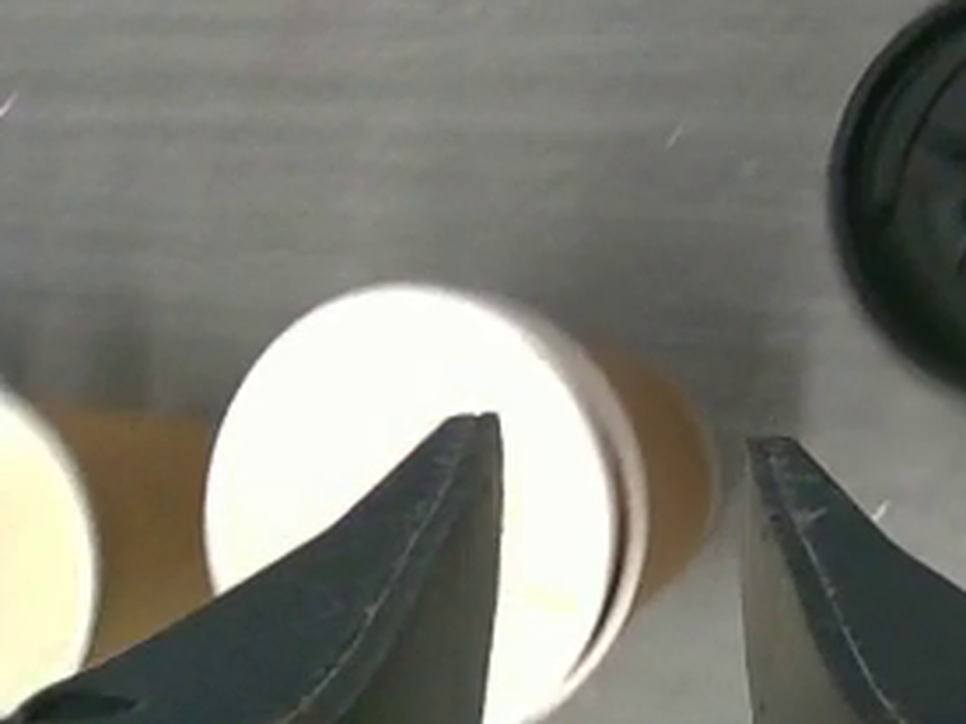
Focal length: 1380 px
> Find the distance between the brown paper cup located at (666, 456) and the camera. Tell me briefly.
Close to 303 mm.
